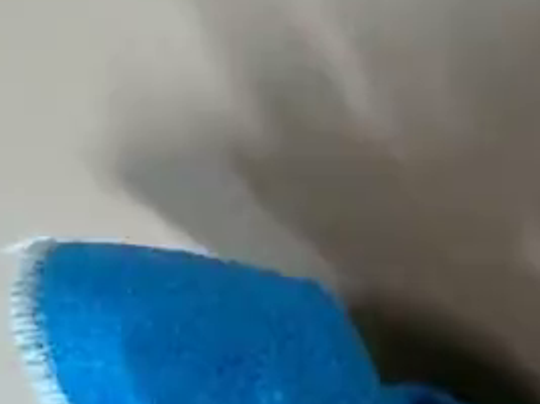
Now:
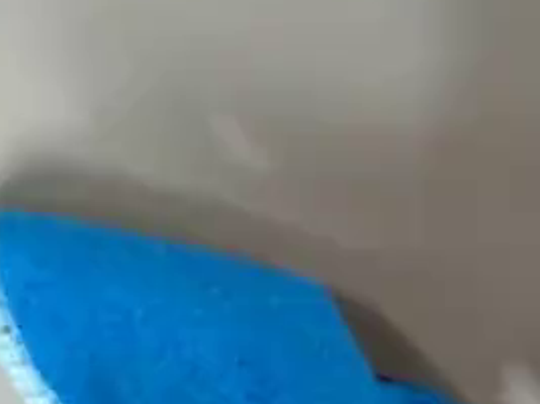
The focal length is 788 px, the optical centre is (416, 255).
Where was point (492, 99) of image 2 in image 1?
out of view
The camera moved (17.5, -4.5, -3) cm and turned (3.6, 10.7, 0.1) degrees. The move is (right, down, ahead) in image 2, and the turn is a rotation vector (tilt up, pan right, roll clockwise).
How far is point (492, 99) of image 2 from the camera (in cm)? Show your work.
Same point in image 1: out of view, so can't triangulate
Depth by eye ~ 13.1 cm
